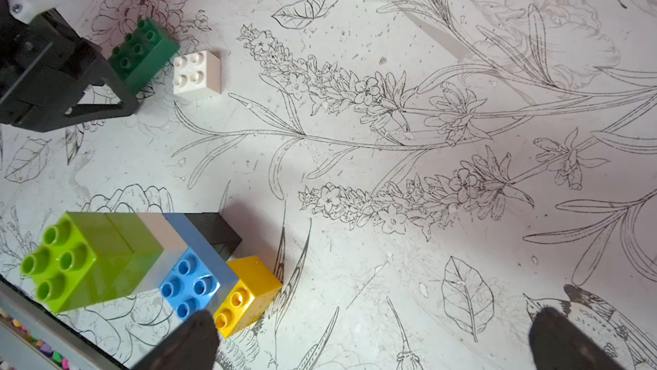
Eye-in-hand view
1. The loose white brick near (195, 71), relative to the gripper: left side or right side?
Left, as far as I can tell.
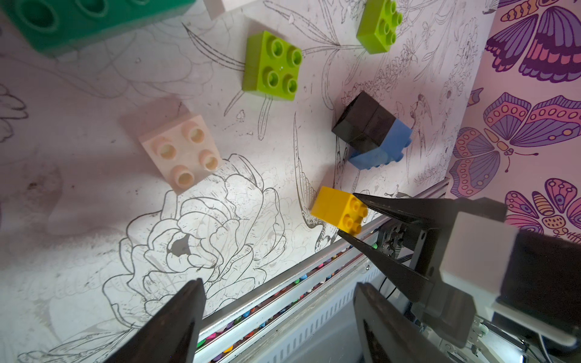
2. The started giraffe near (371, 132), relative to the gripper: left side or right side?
Right, as far as I can tell.
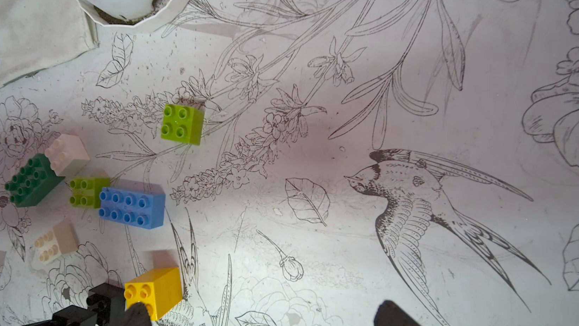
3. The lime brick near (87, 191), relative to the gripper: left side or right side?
Left, as far as I can tell.
